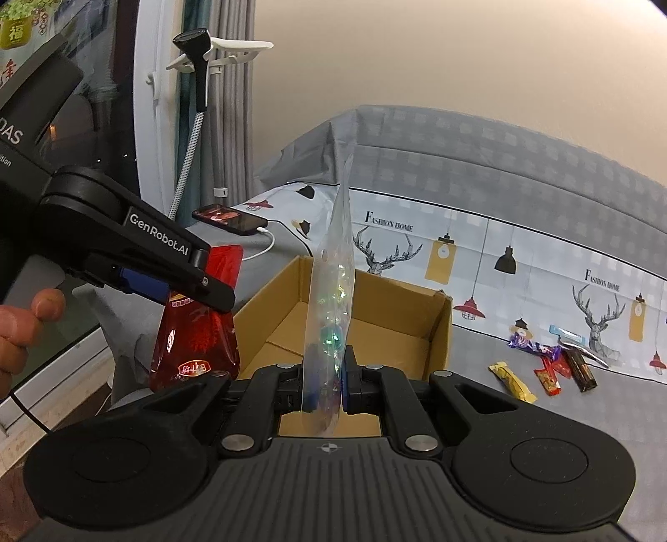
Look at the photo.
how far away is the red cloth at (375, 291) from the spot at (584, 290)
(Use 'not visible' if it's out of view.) not visible
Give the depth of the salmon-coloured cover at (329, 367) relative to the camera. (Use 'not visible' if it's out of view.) not visible
